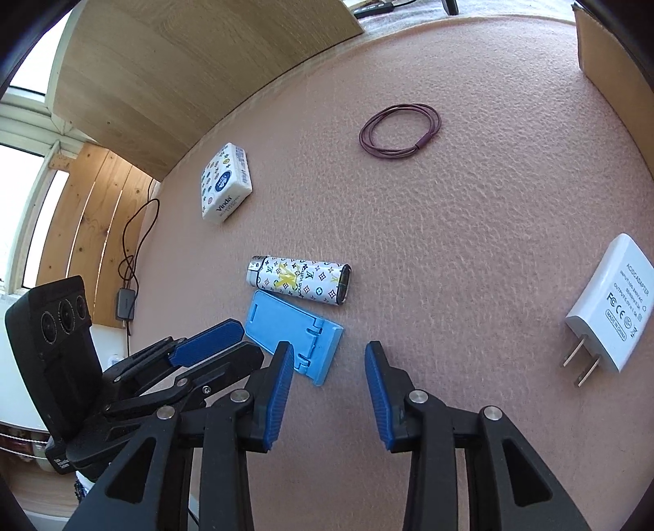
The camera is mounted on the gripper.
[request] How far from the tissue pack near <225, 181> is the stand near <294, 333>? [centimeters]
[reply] 15.0
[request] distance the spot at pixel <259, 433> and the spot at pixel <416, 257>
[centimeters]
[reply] 10.4
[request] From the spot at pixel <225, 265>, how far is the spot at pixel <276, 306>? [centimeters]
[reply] 8.8
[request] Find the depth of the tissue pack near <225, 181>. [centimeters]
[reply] 20.1
